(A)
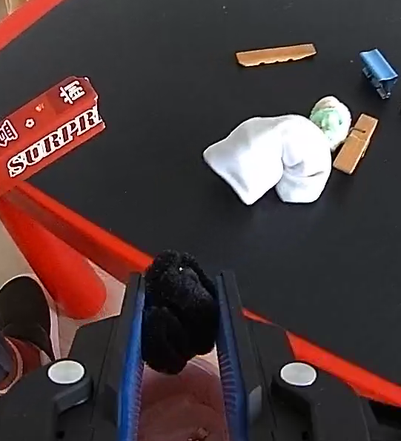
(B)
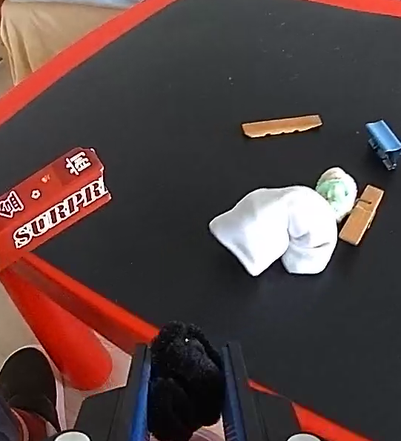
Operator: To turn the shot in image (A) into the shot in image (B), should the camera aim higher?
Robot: Yes.
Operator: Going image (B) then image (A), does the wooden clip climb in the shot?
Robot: Yes.
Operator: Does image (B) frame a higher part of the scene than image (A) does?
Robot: Yes.
